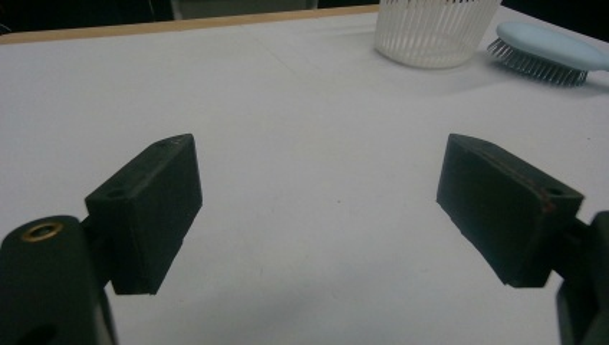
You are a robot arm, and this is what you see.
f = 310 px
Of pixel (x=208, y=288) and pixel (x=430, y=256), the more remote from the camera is pixel (x=430, y=256).
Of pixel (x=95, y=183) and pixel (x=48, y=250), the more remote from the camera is pixel (x=95, y=183).
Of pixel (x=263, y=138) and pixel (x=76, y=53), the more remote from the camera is pixel (x=76, y=53).
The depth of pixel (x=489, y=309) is 0.153 m.
